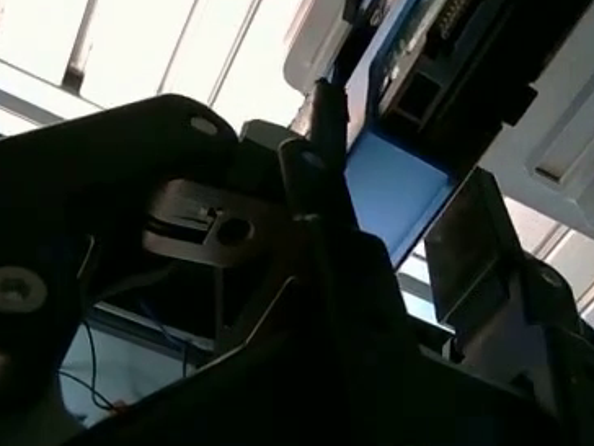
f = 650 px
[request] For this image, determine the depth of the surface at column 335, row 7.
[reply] 25.9 centimetres
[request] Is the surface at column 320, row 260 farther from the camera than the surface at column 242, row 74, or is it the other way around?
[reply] The surface at column 242, row 74
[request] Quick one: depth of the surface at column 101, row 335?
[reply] 130.2 centimetres
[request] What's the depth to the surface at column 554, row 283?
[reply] 11.4 centimetres
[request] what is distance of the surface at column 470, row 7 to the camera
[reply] 11.4 centimetres
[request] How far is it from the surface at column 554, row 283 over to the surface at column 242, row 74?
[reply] 20.0 centimetres
